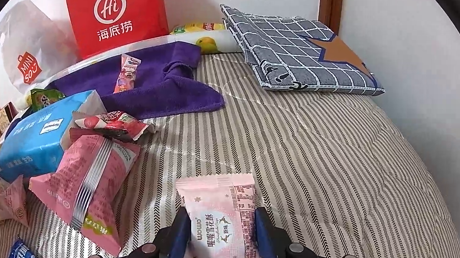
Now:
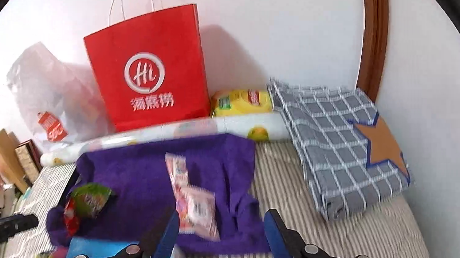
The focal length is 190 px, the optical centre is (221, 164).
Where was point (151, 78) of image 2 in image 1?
[115, 10]
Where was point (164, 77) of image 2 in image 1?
[125, 8]
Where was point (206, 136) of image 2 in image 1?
[156, 47]
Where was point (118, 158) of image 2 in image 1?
[80, 79]
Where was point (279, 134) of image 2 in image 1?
[228, 45]
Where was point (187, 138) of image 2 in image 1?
[140, 50]
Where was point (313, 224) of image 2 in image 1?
[256, 94]
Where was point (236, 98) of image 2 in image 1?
[191, 26]
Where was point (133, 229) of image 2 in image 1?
hidden
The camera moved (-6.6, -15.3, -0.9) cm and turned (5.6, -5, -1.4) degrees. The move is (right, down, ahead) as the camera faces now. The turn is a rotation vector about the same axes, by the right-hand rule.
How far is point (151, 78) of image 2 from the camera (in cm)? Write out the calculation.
Same point in image 1: (115, 10)
Lens distortion: too large to triangulate
Estimated depth ≈ 31.7 cm
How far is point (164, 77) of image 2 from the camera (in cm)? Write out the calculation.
Same point in image 1: (125, 8)
Lens distortion: too large to triangulate
Estimated depth ≈ 31.8 cm
